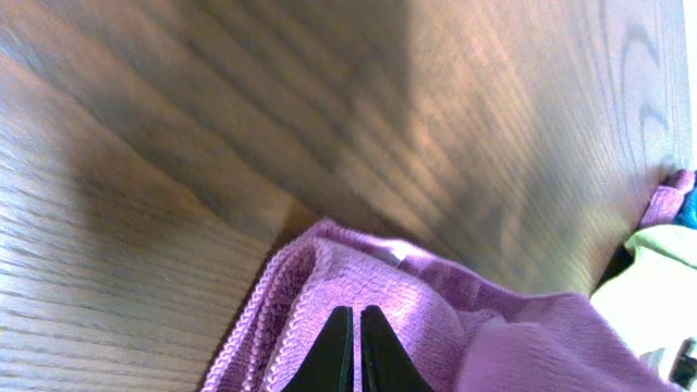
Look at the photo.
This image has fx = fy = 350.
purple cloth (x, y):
(437,316)
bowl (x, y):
can't see any bowl
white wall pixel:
white wall not found
